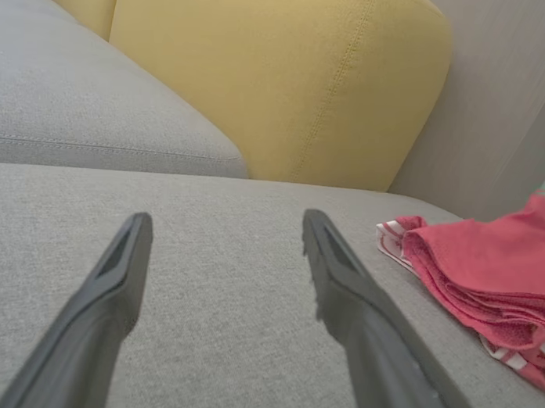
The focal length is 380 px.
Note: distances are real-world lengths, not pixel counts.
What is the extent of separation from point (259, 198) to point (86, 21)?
1.582 metres

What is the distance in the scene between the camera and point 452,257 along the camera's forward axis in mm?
321

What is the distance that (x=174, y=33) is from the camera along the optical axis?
95.9 centimetres

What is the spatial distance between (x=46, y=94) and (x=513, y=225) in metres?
0.566

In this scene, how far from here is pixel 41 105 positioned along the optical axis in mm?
455

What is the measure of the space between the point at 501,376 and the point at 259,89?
57.8cm

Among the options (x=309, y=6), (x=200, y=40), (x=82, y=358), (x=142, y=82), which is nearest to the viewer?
(x=82, y=358)

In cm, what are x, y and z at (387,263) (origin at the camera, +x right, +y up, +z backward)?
(9.6, -5.0, -34.0)

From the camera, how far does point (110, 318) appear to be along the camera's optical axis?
0.075 meters

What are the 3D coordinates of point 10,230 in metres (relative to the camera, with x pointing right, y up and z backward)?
(-0.146, -0.015, -0.197)

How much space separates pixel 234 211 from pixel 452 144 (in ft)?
1.991

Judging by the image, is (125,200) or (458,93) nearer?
(125,200)

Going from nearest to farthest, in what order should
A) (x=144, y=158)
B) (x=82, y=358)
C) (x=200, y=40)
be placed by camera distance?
1. (x=82, y=358)
2. (x=144, y=158)
3. (x=200, y=40)

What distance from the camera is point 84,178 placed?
28.8cm

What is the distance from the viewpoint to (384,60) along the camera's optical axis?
626 mm

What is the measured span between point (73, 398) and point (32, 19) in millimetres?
1218

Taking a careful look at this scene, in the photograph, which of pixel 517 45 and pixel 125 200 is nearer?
pixel 125 200

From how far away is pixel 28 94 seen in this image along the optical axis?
46.2 cm

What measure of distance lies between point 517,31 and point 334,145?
386mm

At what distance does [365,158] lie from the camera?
2.387 ft

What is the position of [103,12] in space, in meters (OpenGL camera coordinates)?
(-0.645, 0.738, -1.371)

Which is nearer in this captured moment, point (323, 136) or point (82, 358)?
point (82, 358)

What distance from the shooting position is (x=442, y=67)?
73.0 centimetres
